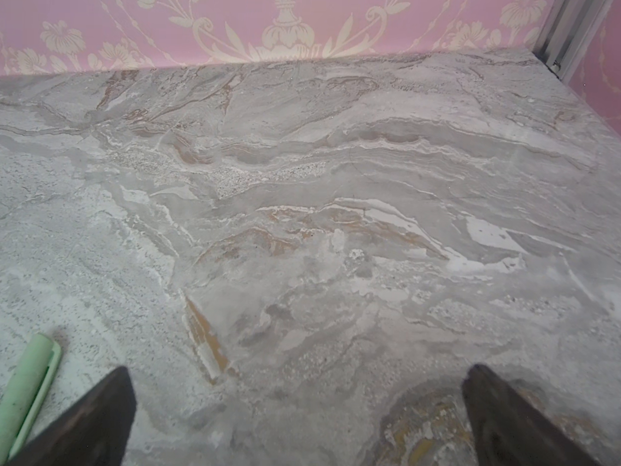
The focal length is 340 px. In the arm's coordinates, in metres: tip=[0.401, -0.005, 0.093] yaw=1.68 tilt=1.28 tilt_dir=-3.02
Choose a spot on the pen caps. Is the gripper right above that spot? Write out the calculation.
Pen caps: pixel (33, 368)
Going straight down, the gripper lands at: (305, 455)
Gap right in the image ~ -0.135 m
Gap up in the image ~ 0.031 m
Image right, in the arm's axes = (cos(yaw), sin(yaw)) = (cos(1.68), sin(1.68)) = (-0.109, 0.994)
Image up, in the arm's axes = (-sin(yaw), cos(yaw)) = (-0.994, -0.109)
Move = gap right * image right + gap up * image up = -0.135 * (-0.109, 0.994) + 0.031 * (-0.994, -0.109) = (-0.016, -0.138) m
New position = tip + move = (0.401, -0.005) + (-0.016, -0.138) = (0.385, -0.143) m
Length of the move = sqrt((-0.016)**2 + (-0.138)**2) = 0.139 m
Lined up (within 0.02 m)? 0.139 >= 0.02, so no
